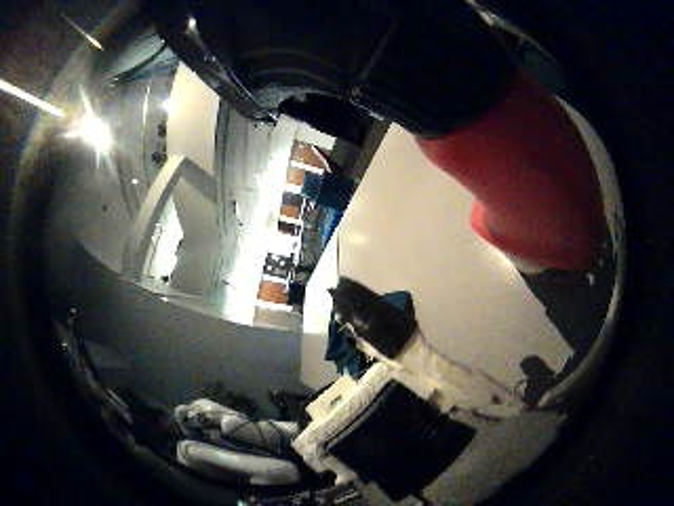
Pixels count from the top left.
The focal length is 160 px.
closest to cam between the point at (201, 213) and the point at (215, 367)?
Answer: The point at (215, 367).
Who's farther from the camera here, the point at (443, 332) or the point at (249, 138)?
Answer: The point at (249, 138).
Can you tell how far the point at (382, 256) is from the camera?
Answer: Approximately 0.43 m.
